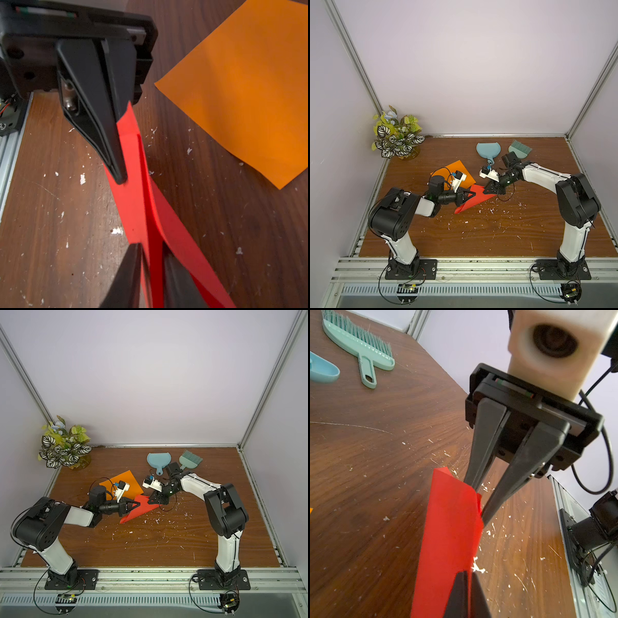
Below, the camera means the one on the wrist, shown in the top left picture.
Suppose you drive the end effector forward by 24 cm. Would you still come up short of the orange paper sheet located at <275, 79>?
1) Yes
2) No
2
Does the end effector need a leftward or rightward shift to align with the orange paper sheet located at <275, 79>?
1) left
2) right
2
